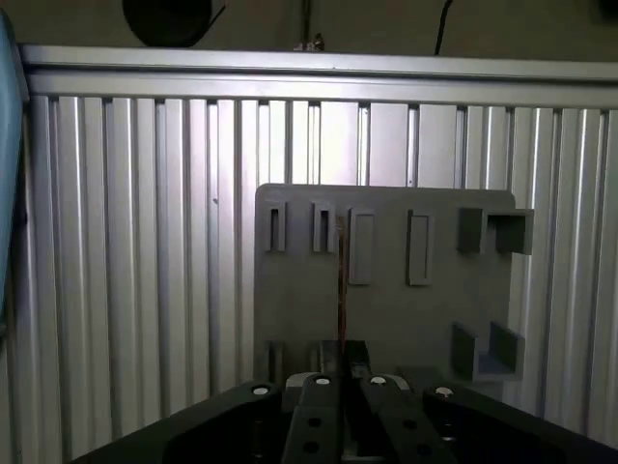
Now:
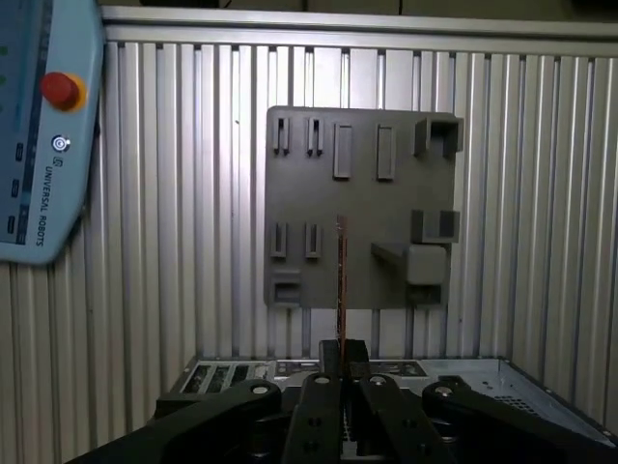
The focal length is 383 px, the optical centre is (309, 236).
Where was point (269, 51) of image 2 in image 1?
[259, 105]
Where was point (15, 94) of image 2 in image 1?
out of view
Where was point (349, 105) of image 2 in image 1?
[368, 178]
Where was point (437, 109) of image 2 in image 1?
[489, 182]
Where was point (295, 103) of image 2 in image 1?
[296, 177]
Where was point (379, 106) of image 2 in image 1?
[410, 179]
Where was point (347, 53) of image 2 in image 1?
[366, 107]
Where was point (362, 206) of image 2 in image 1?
[386, 318]
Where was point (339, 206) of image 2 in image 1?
[354, 318]
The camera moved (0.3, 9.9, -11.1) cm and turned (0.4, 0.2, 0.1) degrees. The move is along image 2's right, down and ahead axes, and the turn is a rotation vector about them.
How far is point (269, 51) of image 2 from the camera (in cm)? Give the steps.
Match in image 1: (259, 105)
Lens distortion: small
Corrected for the turn = (259, 105) rotated by (-0.4, -0.2, -0.1) degrees = (258, 108)
Parallax in y = 108 - 51 = 57 px
Pixels from centre = 108 - 236 = -128 px
Depth = (focal length × move down - pixels from centre × move ahead) / parallax = (383 × 9.9 - (-128) × (-11.1)) / 57 = (3791.7 - 1420.8) / 57 = 2370.9 / 57 = 41.6 cm
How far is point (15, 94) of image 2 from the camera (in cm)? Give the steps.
Match in image 1: out of view, so can't triangulate
Estimated depth ≈ 36.8 cm
